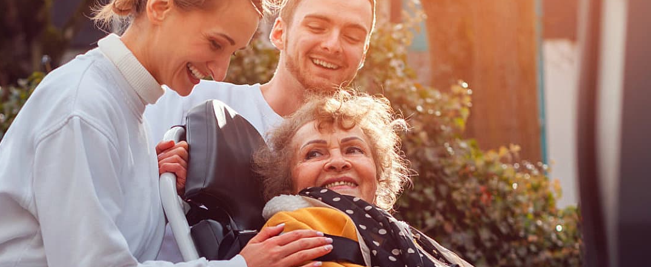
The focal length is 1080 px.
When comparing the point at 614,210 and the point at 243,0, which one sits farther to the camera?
the point at 243,0

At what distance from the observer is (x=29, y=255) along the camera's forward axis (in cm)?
216

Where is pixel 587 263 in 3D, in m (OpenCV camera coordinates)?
(0.36, 0.18, 1.52)

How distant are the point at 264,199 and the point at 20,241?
0.77m

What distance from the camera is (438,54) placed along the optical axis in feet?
25.1

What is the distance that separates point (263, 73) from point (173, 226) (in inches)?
124

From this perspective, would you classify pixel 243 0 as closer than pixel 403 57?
Yes

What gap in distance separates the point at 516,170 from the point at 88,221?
4970 mm

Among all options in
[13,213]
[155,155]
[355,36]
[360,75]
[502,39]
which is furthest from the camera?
[502,39]

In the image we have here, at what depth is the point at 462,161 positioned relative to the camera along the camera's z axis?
5280 millimetres

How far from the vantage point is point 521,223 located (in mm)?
5582

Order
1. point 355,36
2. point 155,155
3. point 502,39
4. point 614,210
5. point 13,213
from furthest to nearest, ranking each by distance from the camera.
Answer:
point 502,39 > point 355,36 > point 155,155 > point 13,213 > point 614,210

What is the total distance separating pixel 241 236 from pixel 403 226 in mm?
396

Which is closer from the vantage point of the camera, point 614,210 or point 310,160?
point 614,210

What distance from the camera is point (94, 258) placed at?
2.06 meters

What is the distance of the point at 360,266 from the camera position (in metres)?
2.36

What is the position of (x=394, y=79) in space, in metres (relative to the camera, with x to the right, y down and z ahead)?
(0.35, -0.28, 5.56)

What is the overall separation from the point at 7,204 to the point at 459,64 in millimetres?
5661

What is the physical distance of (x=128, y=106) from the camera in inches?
93.2

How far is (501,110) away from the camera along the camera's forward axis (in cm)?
731

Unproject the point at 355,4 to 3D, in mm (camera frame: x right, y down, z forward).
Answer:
(99, -423, 3564)

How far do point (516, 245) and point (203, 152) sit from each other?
10.5 ft

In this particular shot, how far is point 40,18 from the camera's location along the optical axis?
985 centimetres
